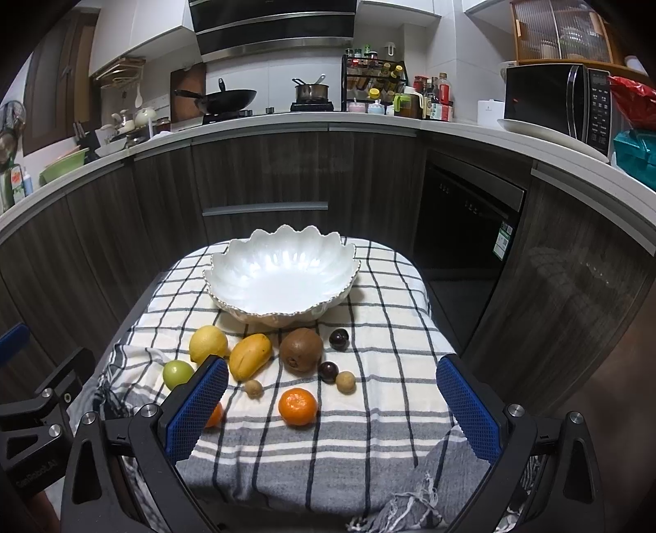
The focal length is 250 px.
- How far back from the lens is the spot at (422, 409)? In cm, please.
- The spot at (422, 409) sits about 28.3 cm away.
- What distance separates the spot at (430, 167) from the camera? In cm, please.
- 86.7 cm or so.
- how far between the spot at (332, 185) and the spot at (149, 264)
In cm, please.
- My estimate is 105.4 cm.
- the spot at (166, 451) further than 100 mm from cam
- No
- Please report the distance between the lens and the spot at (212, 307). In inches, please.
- About 17.4 in from the camera.
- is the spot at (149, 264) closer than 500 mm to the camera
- No
